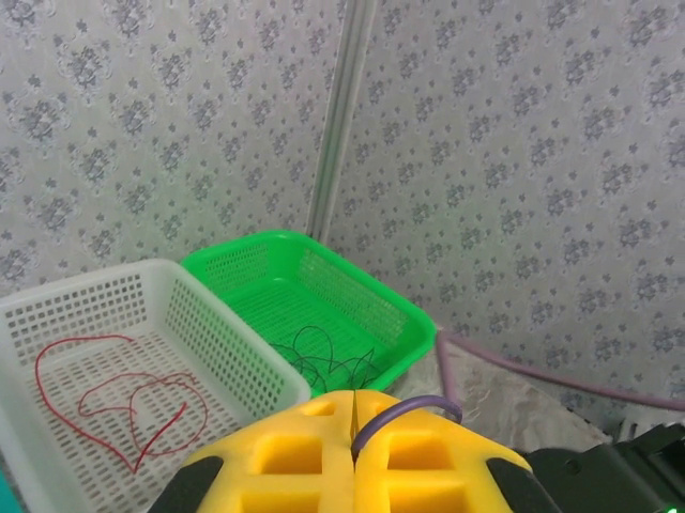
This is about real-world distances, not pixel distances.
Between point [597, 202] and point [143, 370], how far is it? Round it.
72 cm
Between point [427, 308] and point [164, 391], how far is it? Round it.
55 cm
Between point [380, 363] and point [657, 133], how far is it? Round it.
52 cm
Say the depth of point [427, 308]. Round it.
91 cm
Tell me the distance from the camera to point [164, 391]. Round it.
55 cm
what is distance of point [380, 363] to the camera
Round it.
68 cm
